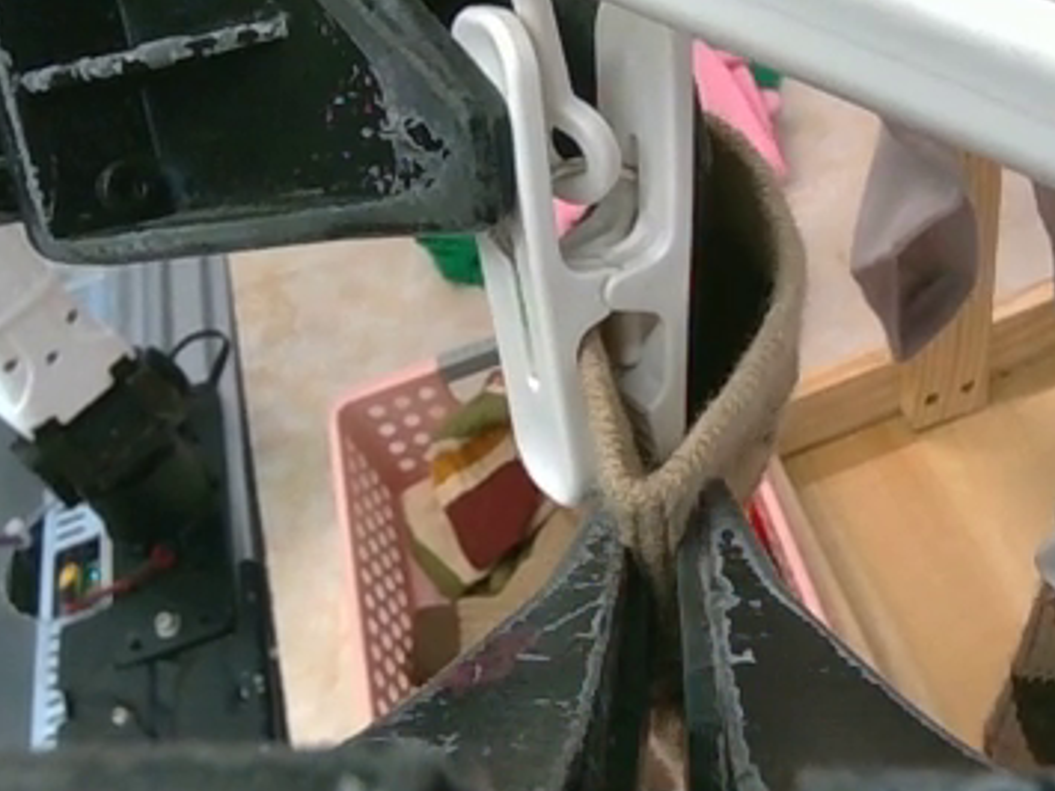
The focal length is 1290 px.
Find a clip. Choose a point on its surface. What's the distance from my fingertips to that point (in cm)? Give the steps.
Where the fingertips would meet: pixel (674, 505), depth: about 14.9 cm
Clip: pixel (580, 281), depth: about 13.5 cm
Forward = object depth - fingertip depth = 13.5 - 14.9 = -1.4 cm
Right of the fingertips: about -0.9 cm
Down from the fingertips: about -2.5 cm
Total distance = sqrt(forward^2 + right^2 + down^2) = sqrt((-1.4)^2 + (-0.9)^2 + (-2.5)^2) = 3.0 cm
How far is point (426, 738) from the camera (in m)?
0.075
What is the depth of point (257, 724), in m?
0.677
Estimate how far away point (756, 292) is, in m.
0.154
